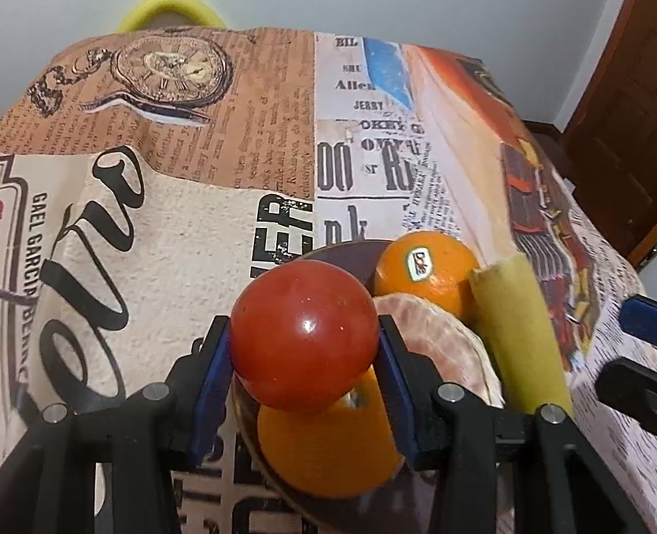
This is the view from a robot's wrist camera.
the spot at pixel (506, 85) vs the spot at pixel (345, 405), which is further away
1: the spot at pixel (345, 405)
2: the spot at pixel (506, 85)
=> 2
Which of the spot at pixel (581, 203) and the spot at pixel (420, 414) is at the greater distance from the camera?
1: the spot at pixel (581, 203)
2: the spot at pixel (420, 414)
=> 1
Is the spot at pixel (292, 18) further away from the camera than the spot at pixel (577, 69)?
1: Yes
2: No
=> 2
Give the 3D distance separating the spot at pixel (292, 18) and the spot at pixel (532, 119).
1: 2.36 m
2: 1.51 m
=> 2
